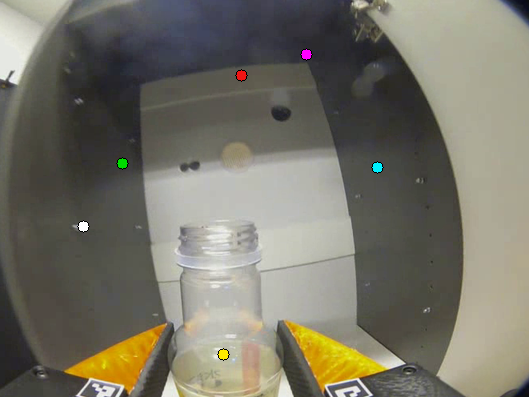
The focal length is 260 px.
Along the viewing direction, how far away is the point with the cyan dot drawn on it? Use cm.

31.3 cm

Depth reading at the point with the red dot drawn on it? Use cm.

45.4 cm

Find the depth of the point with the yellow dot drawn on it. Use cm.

9.1 cm

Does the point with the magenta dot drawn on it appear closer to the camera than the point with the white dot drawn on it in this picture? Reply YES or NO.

NO

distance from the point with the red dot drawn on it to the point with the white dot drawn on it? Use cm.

41.8 cm

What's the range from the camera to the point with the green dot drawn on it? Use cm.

32.6 cm

